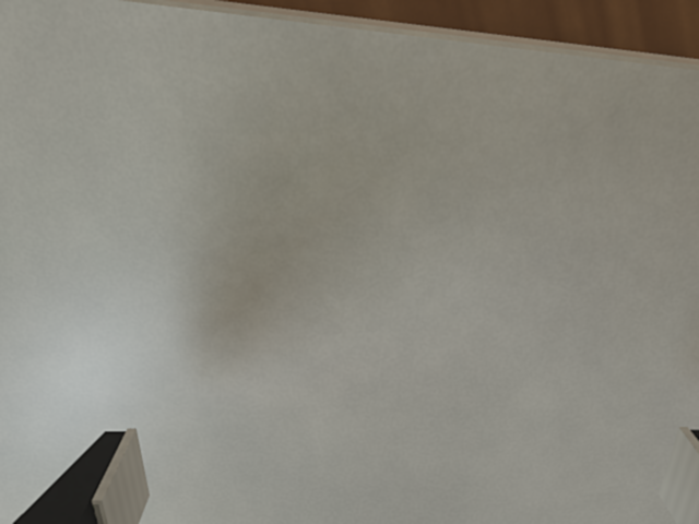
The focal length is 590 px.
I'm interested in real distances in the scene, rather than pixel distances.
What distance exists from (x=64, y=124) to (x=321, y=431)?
3.05 inches

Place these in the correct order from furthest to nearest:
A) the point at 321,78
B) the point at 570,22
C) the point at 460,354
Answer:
the point at 570,22, the point at 460,354, the point at 321,78

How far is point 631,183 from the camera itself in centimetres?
10.3

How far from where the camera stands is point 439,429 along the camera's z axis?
0.125 m

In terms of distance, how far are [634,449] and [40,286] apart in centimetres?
12.6

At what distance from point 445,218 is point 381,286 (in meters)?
0.018

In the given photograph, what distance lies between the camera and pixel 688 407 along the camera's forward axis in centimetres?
12.3

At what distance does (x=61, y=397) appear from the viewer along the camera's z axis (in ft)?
0.402

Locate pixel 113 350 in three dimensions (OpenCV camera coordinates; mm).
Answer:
(-47, 18, 118)

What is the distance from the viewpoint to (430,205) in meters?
0.105

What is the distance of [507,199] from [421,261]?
1.9 cm

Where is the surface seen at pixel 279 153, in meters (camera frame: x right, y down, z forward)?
(-0.012, -0.019, 0.102)

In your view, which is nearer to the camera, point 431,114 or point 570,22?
point 431,114

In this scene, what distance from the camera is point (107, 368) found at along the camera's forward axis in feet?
0.392

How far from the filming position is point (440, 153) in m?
0.101

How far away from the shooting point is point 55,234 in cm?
10.8

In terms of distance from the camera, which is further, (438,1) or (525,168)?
(438,1)
